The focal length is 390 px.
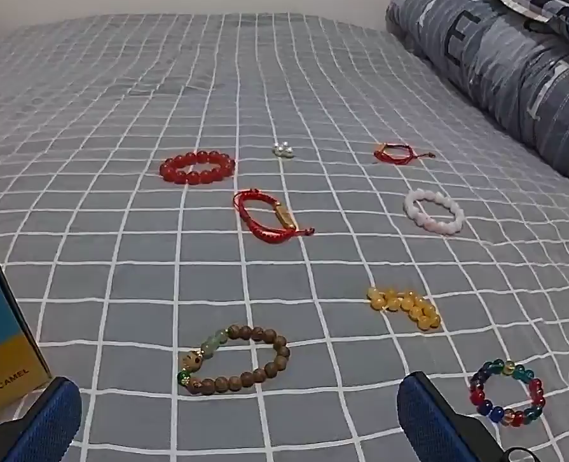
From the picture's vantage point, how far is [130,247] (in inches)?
11.49

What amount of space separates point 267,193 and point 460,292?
0.20m

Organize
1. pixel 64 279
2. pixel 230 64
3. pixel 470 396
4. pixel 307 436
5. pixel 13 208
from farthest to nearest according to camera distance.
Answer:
pixel 230 64
pixel 13 208
pixel 64 279
pixel 470 396
pixel 307 436

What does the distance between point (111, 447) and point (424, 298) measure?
24.6 cm

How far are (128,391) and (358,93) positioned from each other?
2.334 feet

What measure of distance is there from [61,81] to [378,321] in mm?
777

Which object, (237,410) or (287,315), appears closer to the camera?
(237,410)

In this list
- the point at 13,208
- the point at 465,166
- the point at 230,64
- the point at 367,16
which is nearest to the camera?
the point at 13,208

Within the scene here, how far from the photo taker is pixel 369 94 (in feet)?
2.51

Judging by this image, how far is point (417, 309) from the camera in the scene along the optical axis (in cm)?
27.8

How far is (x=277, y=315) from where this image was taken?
0.26 metres

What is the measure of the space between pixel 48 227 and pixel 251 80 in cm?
54.7

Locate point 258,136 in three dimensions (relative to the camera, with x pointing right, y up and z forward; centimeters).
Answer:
(-3.3, 12.6, 50.6)

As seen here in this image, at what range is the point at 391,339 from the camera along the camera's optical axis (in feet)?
0.84

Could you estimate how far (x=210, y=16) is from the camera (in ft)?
3.48

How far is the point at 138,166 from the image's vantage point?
1.334 ft

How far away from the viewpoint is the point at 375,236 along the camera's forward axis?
346mm

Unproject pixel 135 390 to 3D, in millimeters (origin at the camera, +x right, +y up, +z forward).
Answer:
(-84, -91, 199)

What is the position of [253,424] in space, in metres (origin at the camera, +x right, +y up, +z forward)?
(-0.015, -0.104, 0.192)

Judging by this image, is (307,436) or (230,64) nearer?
(307,436)

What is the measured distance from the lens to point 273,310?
263 millimetres

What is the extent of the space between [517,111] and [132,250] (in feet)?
2.55

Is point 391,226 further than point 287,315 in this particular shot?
Yes
